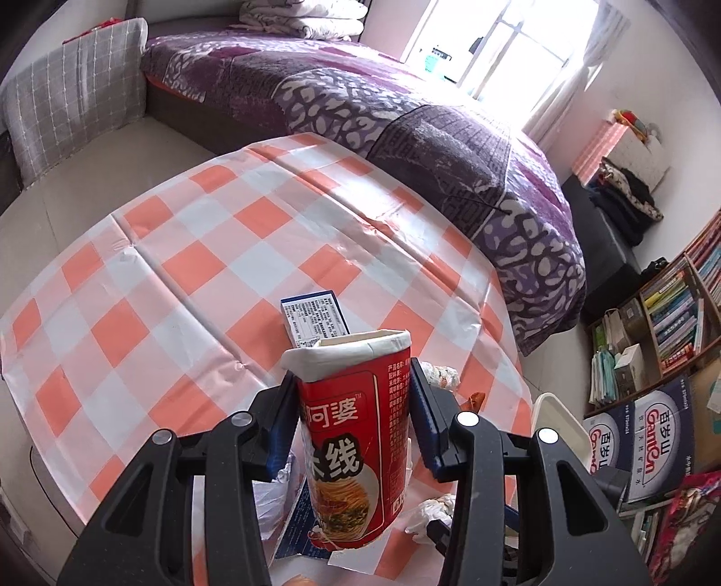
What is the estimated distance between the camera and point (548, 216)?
1.632 feet

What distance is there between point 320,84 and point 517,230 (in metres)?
0.526

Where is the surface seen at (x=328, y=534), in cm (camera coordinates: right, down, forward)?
(-1.1, 9.6, 8.2)

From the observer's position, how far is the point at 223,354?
23.4 centimetres

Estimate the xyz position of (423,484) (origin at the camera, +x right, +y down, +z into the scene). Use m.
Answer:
(0.068, 0.186, 0.227)

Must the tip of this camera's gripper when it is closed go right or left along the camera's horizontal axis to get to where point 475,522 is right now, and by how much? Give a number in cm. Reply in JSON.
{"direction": "right", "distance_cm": 2.5}

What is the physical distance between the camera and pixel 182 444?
0.066m

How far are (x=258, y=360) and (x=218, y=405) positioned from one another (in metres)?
0.058

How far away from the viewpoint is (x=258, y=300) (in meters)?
0.274

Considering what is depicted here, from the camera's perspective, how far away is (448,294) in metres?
0.362

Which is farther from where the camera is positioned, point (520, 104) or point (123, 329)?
point (520, 104)

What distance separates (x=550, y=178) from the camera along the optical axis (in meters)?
0.768

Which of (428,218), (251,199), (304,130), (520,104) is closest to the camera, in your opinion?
(251,199)

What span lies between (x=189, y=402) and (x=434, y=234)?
40.3 centimetres

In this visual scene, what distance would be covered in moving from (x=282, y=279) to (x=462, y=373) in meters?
0.236

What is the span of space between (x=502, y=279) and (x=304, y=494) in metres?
0.512

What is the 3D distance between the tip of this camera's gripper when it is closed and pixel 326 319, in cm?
14.3

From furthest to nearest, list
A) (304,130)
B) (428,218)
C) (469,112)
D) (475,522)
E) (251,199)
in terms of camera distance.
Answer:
1. (469,112)
2. (304,130)
3. (428,218)
4. (251,199)
5. (475,522)

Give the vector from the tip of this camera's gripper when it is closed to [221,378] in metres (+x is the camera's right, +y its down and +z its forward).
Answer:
(-0.120, 0.037, 0.092)

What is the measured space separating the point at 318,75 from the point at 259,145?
0.302m

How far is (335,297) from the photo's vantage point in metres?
0.286

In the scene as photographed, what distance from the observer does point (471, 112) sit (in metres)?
0.871

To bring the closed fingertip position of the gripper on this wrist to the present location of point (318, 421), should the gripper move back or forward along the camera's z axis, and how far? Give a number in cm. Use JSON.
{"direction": "back", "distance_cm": 5.1}

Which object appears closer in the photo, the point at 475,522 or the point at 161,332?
the point at 475,522

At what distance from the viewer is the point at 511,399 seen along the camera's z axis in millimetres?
315

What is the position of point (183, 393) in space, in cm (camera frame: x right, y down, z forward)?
(-15.2, 8.4, 20.2)

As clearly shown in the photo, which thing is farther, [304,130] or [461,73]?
[461,73]
